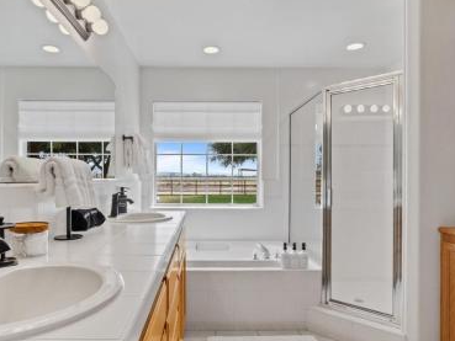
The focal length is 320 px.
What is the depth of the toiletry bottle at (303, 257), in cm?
256.6
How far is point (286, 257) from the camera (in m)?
2.578
